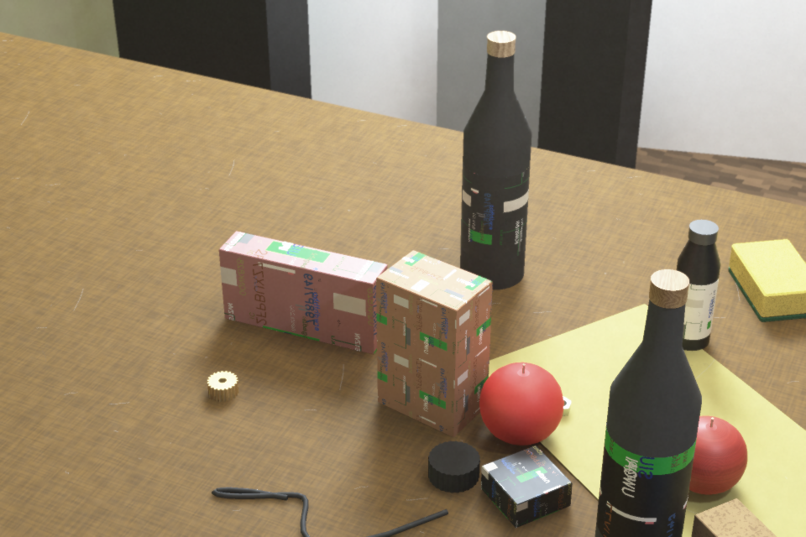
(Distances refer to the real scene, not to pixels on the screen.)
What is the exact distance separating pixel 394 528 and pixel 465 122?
2.241 m

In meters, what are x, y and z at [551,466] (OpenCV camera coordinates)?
(0.140, 0.187, 1.328)

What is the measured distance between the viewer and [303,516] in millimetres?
1307

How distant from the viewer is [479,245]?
62.95 inches

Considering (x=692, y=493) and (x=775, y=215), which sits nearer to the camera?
(x=692, y=493)

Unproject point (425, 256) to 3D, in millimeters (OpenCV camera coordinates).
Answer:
(22, -12, 1401)

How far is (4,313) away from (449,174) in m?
0.604

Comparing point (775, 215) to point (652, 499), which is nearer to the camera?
point (652, 499)

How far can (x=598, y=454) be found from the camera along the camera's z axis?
1.383 metres

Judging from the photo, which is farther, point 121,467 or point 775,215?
point 775,215

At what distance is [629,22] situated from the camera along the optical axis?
263.6 centimetres

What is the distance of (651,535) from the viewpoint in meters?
1.202

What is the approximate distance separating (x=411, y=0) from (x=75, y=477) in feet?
8.242

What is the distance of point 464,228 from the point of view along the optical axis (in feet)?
5.274

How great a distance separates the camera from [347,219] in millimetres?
1759

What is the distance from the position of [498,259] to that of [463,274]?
9.37 inches

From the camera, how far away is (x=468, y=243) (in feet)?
5.285
